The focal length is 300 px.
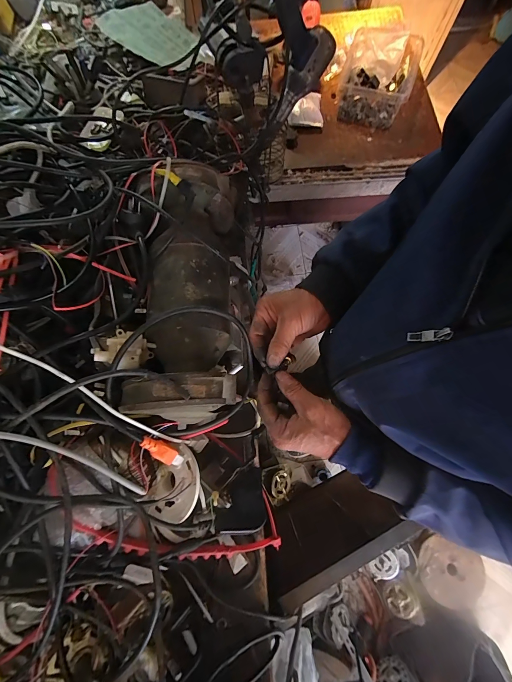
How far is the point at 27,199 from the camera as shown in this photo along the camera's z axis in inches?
18.26

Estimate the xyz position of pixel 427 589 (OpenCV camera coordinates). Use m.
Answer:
(0.604, 0.876, 1.046)

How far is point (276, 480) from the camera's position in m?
1.214

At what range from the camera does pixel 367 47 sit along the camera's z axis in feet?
2.583

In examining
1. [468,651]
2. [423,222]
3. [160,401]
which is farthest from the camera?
[468,651]

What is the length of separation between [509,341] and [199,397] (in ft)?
0.929

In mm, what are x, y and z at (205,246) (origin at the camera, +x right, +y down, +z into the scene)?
(-73, -138, 434)

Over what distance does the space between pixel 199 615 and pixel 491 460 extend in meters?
0.466

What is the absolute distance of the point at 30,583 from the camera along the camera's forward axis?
349mm

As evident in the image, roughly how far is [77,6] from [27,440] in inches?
63.85

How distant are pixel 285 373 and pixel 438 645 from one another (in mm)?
1400

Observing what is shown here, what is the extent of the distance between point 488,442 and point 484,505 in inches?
4.48

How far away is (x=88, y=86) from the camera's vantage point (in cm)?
75.9

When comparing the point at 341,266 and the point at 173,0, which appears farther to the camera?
the point at 173,0

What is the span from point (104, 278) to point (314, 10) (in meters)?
1.053

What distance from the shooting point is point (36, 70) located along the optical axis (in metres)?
0.762

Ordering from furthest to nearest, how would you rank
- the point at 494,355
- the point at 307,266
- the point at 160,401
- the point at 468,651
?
the point at 307,266 → the point at 468,651 → the point at 160,401 → the point at 494,355

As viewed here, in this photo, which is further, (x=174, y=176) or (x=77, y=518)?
(x=174, y=176)

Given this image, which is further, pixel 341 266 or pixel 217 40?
pixel 217 40

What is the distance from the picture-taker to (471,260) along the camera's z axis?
22.9 centimetres

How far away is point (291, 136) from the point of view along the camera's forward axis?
30.09 inches

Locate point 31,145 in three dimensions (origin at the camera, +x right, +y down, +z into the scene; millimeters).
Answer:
(-352, -306, 466)

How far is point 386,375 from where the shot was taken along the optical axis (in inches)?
11.06
